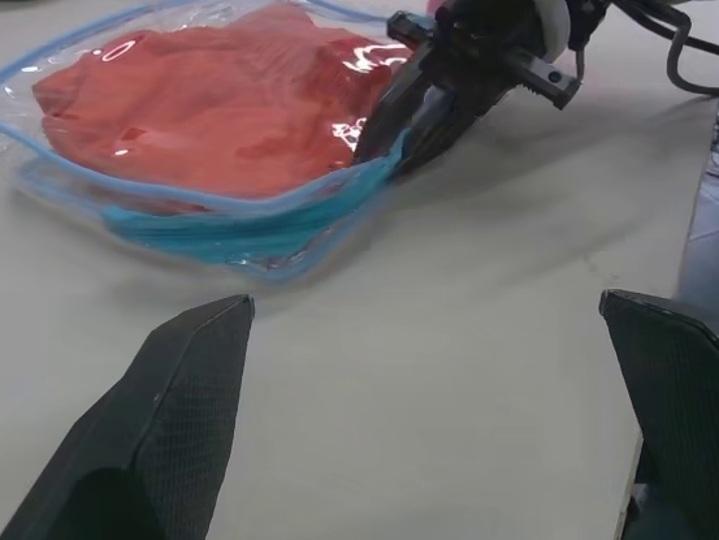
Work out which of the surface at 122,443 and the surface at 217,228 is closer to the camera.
The surface at 122,443.

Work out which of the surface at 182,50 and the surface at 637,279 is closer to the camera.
The surface at 637,279.

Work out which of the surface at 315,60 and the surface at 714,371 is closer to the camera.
The surface at 714,371.

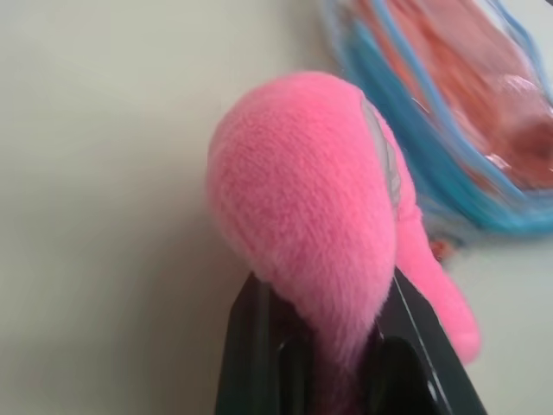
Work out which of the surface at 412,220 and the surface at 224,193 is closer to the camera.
The surface at 224,193.

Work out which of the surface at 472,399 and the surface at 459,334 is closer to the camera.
The surface at 472,399.

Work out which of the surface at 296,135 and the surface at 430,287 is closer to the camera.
The surface at 296,135.

